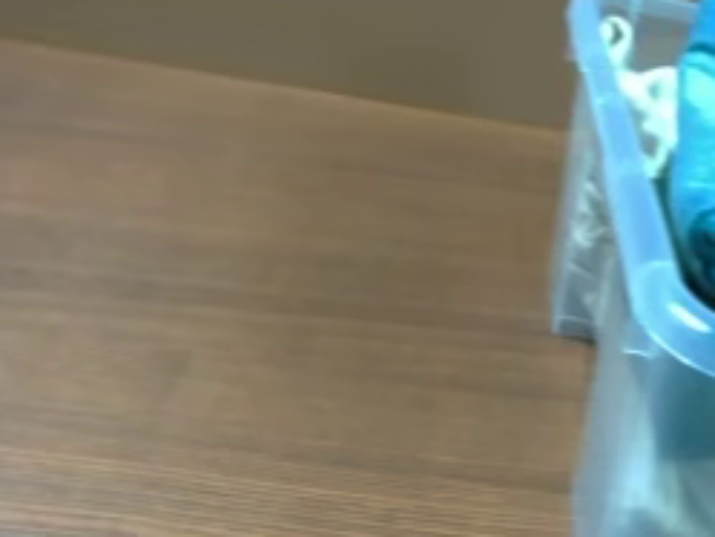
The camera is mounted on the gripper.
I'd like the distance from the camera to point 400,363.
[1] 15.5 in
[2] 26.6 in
1
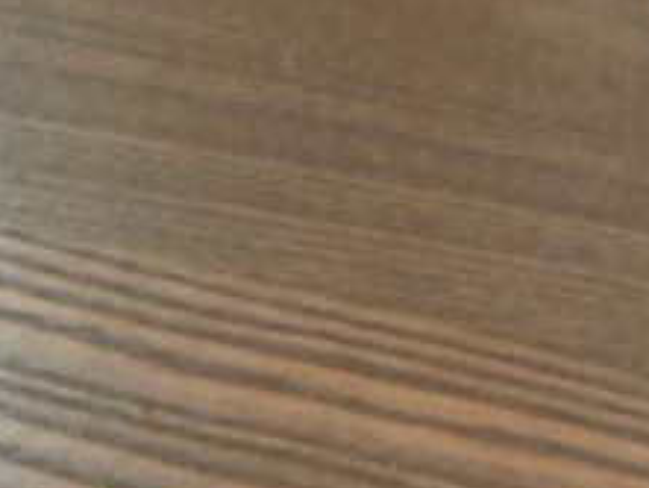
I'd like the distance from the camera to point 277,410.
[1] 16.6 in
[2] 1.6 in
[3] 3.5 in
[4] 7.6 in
4
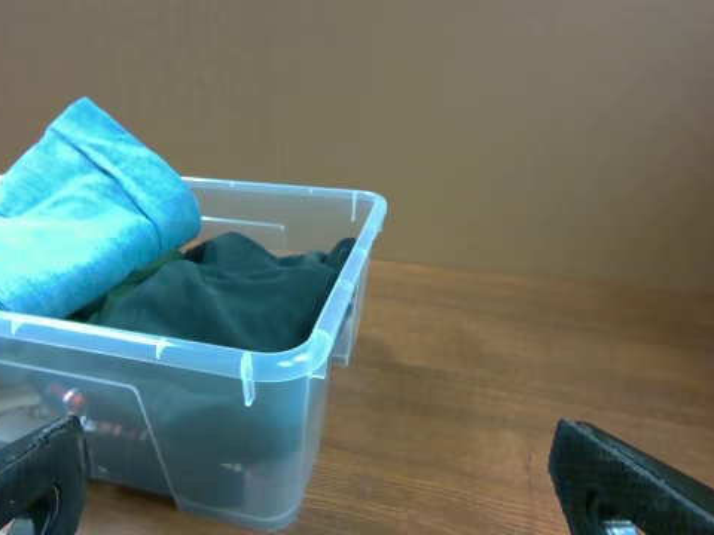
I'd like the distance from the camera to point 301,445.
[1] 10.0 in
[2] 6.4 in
1
